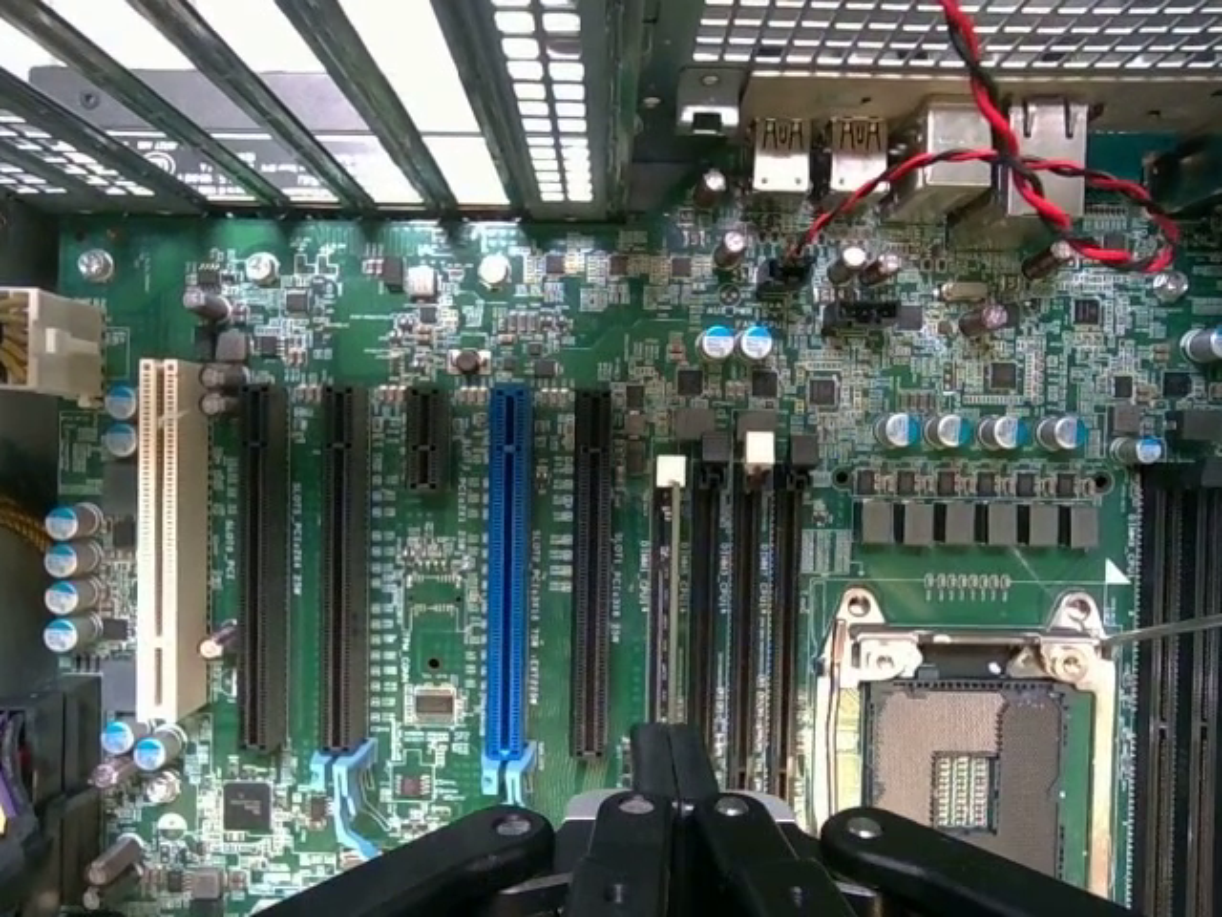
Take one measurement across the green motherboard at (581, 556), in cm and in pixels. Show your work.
Actual size ≈ 23.9 cm
Opposite edges: (198, 563), (1137, 547)
Apparent size = √((1137 - 198)² + (563 - 547)²) = 939 px
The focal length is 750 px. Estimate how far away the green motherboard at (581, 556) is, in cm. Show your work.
Depth = focal length · actual size / apparent size = 750 · 23.9 / 939 = 19.1 cm
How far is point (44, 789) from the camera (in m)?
0.171
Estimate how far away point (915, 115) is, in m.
0.169
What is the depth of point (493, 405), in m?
0.182
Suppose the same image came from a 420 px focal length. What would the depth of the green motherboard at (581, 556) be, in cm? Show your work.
Depth = focal length · actual size / apparent size = 420 · 23.9 / 939 = 10.7 cm
